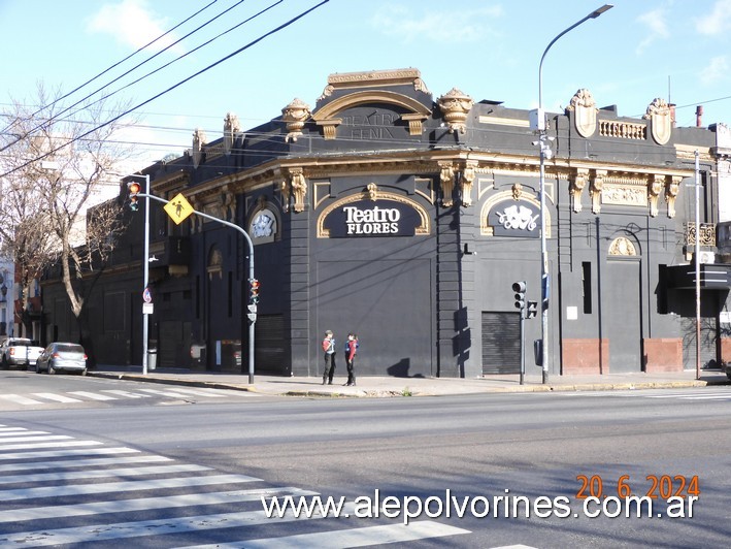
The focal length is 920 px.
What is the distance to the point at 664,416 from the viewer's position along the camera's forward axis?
17700 millimetres

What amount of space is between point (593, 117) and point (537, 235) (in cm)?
536

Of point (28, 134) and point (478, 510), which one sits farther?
point (28, 134)

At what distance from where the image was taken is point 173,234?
45.4 m

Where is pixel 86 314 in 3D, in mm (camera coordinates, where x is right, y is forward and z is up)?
(-13816, 45352, -1962)

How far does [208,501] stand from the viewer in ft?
30.0

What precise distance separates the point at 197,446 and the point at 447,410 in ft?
25.8

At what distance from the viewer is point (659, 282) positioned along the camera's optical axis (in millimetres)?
37399

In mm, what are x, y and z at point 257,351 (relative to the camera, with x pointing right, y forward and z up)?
(-4401, 37284, -3122)

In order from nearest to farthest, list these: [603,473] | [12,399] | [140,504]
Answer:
1. [140,504]
2. [603,473]
3. [12,399]

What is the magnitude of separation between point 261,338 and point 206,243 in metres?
7.10

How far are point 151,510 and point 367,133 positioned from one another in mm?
26612

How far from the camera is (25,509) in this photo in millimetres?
8752

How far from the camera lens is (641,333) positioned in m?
36.7

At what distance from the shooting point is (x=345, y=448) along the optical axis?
13.2 meters

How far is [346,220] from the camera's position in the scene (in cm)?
3431

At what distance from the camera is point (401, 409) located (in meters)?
20.6

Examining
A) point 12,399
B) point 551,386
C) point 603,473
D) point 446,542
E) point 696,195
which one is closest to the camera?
point 446,542

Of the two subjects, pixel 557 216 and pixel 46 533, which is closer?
pixel 46 533

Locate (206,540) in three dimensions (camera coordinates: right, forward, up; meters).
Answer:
(-1.30, 7.49, -2.17)

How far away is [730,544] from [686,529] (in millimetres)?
537

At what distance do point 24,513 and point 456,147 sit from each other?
26385 mm
